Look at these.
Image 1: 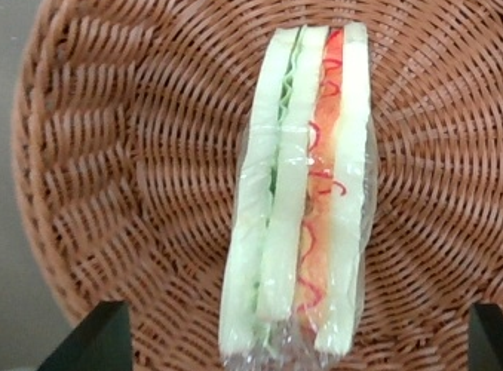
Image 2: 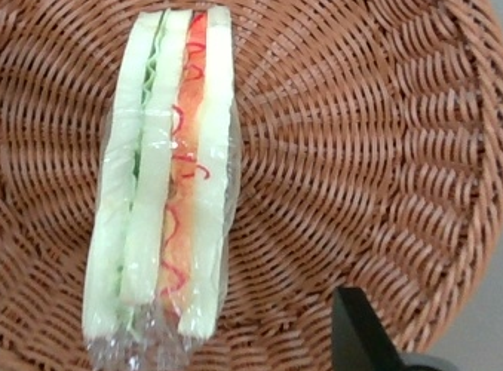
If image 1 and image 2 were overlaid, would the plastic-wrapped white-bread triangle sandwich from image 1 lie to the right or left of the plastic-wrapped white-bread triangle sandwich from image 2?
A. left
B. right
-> B
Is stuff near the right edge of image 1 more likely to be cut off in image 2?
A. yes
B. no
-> B
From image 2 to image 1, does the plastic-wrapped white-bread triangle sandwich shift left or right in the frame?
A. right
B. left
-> A
